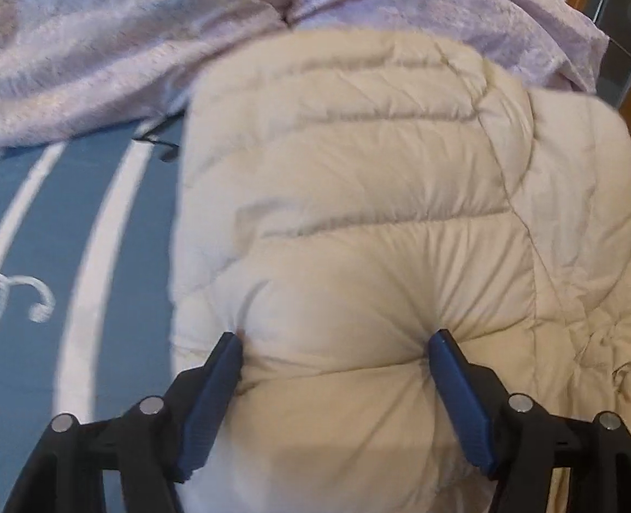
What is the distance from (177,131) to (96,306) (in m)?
0.226

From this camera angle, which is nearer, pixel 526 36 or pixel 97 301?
pixel 97 301

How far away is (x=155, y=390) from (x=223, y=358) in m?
0.101

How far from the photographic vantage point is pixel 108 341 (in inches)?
7.15

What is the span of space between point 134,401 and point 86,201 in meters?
0.196

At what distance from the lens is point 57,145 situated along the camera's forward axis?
309mm

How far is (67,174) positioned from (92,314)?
188mm

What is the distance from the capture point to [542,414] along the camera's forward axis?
2.53 inches

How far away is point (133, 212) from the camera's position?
254 mm

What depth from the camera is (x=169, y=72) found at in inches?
12.11

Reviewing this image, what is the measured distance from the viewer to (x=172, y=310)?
20.3 cm

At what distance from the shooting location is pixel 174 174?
0.953 ft

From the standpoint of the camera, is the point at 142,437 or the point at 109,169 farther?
the point at 109,169

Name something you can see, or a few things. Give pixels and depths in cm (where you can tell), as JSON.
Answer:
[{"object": "cream puffer jacket", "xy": [394, 238]}, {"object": "rumpled lilac duvet", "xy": [121, 19], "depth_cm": 26.0}]

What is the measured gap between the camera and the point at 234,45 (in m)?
0.324

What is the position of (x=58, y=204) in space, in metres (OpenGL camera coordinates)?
(-0.247, 0.049, -0.249)

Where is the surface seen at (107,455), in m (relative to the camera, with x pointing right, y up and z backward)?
(-0.052, -0.049, -0.061)

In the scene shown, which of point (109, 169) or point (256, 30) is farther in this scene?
point (256, 30)
